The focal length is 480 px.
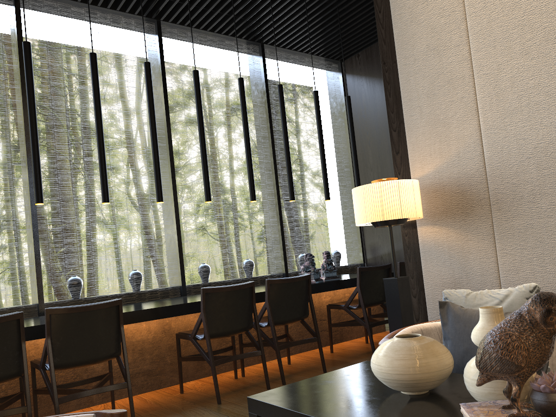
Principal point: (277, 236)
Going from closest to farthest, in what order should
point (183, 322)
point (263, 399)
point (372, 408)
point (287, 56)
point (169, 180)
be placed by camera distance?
point (372, 408) < point (263, 399) < point (183, 322) < point (169, 180) < point (287, 56)

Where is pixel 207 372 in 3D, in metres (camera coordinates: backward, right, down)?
(-4.28, -0.63, 1.20)

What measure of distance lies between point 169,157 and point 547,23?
13.8 ft

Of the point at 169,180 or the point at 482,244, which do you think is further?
the point at 169,180

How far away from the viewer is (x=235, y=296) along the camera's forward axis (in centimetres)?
362

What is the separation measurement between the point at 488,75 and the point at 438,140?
16.5 inches

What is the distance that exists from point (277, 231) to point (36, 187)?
11.2 feet

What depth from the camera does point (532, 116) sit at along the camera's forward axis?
2.32 metres

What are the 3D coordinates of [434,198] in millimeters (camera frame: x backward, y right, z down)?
(-2787, 905, -220)

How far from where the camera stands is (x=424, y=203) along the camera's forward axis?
284 cm

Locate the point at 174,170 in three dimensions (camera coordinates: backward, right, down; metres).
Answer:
(-5.61, -1.21, -0.77)

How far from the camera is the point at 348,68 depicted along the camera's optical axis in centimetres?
739

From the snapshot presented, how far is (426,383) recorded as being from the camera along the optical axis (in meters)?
1.36

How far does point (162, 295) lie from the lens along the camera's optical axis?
5.43 meters

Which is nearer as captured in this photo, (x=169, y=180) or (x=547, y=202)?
(x=547, y=202)

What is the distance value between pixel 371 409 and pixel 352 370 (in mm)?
477

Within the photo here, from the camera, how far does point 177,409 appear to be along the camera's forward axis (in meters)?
3.36

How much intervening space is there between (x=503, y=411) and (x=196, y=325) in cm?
274

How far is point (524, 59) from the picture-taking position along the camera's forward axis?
2.34m

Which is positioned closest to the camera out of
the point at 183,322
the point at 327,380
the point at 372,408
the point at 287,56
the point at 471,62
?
the point at 372,408

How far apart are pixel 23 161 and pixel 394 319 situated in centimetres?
409

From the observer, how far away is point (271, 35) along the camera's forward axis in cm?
635

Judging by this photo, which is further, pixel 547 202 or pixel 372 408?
pixel 547 202
